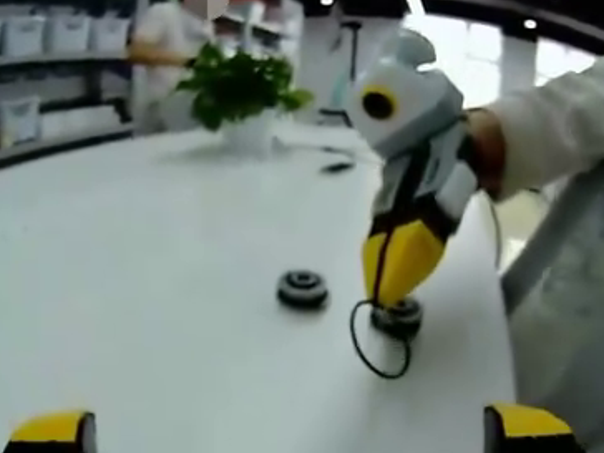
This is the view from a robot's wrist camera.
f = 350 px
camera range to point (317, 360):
22 cm.
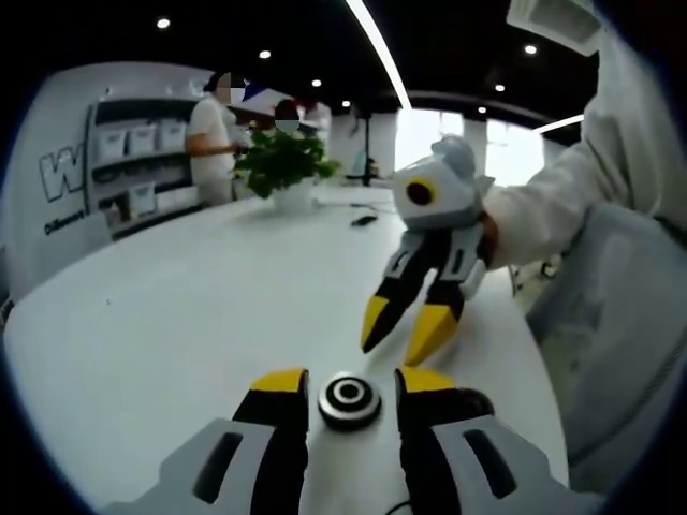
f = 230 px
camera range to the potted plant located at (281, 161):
65 cm.
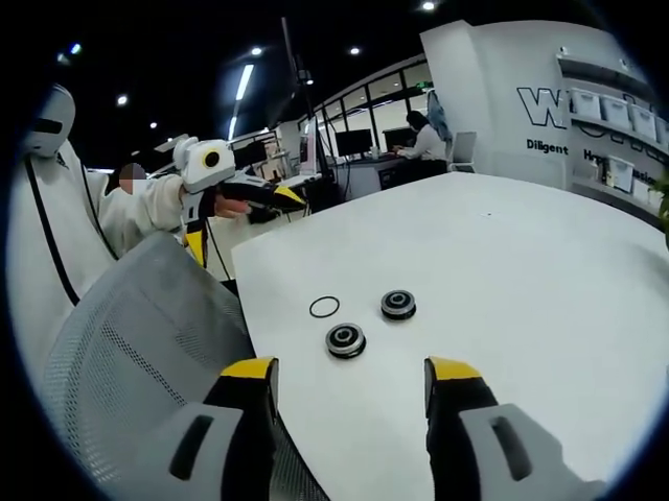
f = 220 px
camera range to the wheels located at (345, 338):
22 cm.
